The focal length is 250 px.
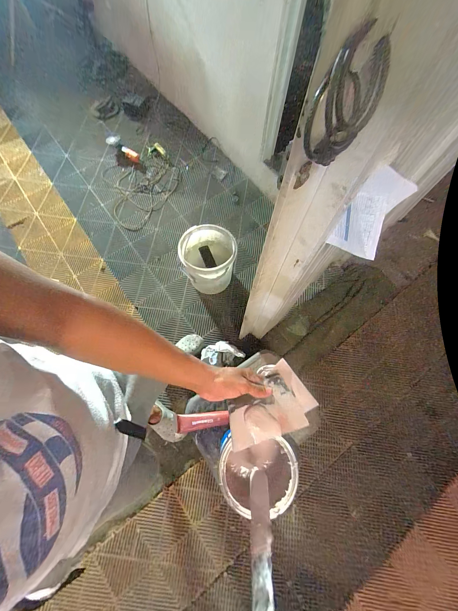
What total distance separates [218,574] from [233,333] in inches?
42.08

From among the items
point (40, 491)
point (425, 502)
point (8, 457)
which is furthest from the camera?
point (425, 502)

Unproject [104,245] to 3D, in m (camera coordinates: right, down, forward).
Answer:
(-0.830, -0.402, 1.640)

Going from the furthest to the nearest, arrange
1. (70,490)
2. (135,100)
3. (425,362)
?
(135,100)
(425,362)
(70,490)

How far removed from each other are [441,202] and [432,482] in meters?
1.513

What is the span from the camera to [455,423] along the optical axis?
3.952 feet

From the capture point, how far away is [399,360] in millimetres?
1373

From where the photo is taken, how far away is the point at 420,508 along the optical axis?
1.137 m

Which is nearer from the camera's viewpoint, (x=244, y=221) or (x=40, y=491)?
(x=40, y=491)

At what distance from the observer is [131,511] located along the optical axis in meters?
1.129

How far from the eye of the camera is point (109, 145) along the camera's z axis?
1.844m

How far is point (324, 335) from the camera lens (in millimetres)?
1471

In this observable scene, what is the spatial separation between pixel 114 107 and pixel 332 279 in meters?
2.410

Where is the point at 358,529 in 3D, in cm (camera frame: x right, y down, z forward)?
(58.9, 101.6, 111.4)

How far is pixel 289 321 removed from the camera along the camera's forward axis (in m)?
1.455

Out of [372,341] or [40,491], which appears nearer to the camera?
[40,491]

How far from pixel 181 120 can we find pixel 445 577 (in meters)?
3.136

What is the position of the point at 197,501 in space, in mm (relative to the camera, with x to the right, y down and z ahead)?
(-148, 926, 1159)

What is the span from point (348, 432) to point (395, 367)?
44.9 centimetres

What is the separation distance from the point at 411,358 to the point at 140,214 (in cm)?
194.0

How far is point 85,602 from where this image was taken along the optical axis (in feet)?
3.423

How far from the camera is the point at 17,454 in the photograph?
240mm

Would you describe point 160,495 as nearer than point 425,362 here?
Yes
